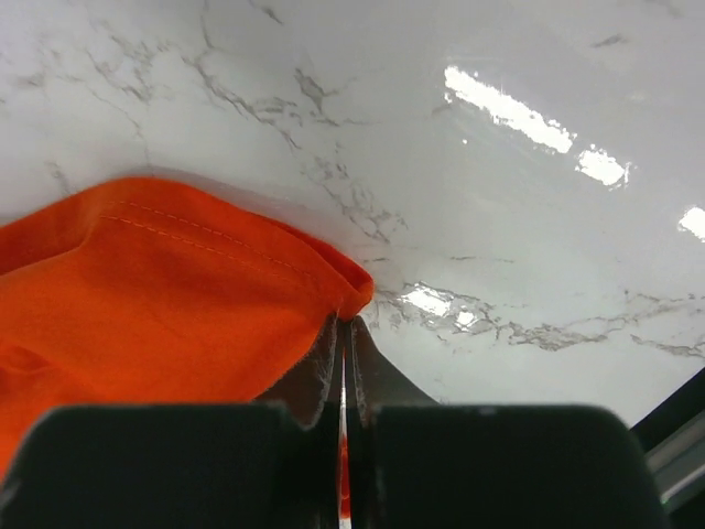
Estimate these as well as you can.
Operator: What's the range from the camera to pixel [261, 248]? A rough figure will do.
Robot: About 15 centimetres
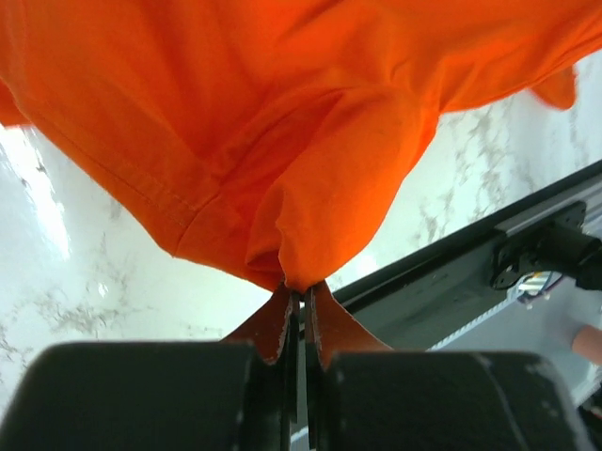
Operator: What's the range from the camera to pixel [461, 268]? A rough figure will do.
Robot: About 45 centimetres
